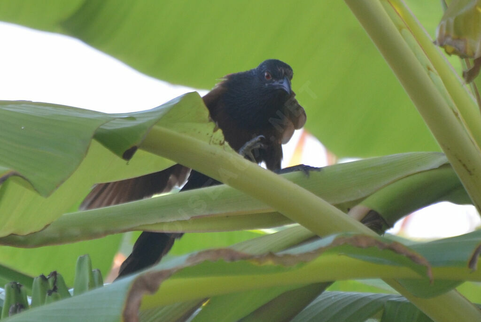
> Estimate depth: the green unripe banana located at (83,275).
94.5cm.
